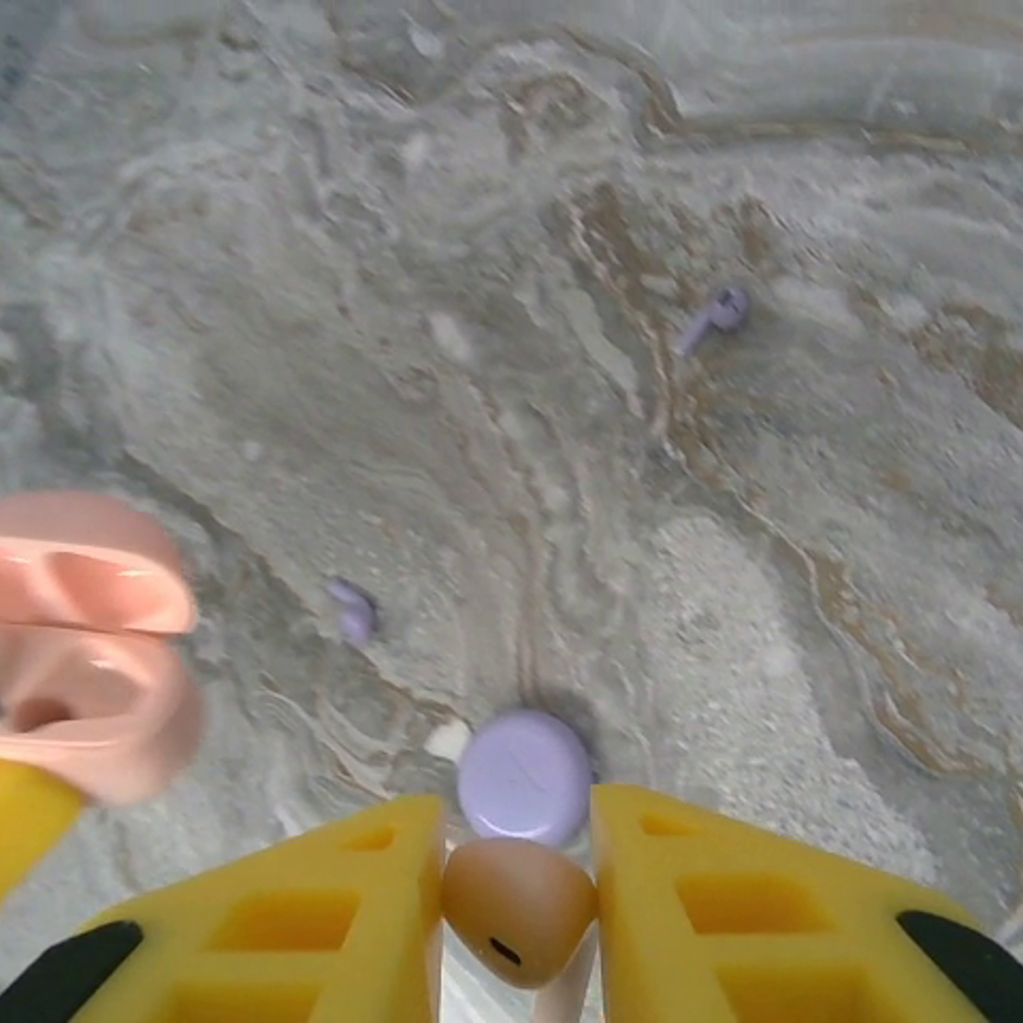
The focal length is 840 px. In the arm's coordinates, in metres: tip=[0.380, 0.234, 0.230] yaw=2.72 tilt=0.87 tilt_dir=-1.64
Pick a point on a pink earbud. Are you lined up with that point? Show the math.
Pink earbud: at (512, 904)
Spot straight below the gripper: (517, 827)
Offset right in the picture ~ 0.001 m
Offset up in the picture ~ -0.007 m
Picture right, in the arm's axes = (cos(yaw), sin(yaw)) = (cos(2.72), sin(2.72)) = (-0.912, 0.409)
Picture up, in the arm's axes = (-sin(yaw), cos(yaw)) = (-0.409, -0.912)
Move = offset right * picture right + offset up * picture up = 0.001 * (-0.912, 0.409) + (-0.007) * (-0.409, -0.912) = (0.002, 0.007) m
Target = tip + move = (0.380, 0.234) + (0.002, 0.007) = (0.382, 0.241) m
Distance to move = sqrt(0.002**2 + 0.007**2) = 0.007 m
Lined up (within 0.02 m)? 0.007 < 0.02, so yes
